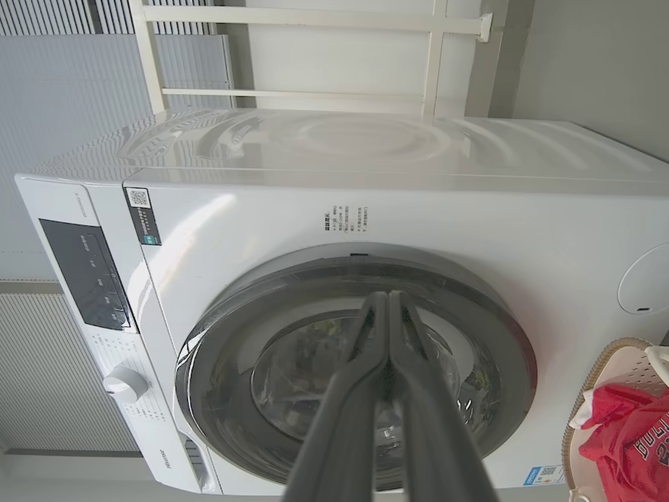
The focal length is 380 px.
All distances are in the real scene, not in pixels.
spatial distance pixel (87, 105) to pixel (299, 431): 41.0 in
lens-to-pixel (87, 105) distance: 42.2 in
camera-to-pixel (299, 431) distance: 22.3 in
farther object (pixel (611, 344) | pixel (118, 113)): Pixel (118, 113)
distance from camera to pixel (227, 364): 18.1 in
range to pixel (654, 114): 18.1 in
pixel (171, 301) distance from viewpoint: 17.9 in
